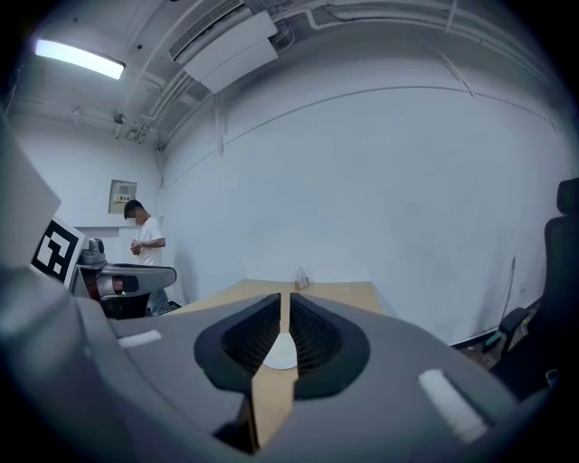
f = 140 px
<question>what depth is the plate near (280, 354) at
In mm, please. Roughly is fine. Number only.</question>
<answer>341</answer>
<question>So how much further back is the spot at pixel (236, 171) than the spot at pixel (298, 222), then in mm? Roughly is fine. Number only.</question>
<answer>273</answer>
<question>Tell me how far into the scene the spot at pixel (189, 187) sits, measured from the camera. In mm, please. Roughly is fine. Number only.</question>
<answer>1626</answer>
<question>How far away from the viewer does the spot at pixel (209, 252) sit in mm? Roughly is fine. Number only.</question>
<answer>1413</answer>
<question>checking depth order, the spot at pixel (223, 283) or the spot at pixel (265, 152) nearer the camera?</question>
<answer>spot at pixel (265, 152)</answer>
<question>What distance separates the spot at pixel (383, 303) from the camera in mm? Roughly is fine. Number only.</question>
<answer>719</answer>
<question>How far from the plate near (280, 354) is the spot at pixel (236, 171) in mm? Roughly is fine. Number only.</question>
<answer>1403</answer>
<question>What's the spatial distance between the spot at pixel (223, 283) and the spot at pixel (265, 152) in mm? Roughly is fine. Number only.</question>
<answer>1366</answer>
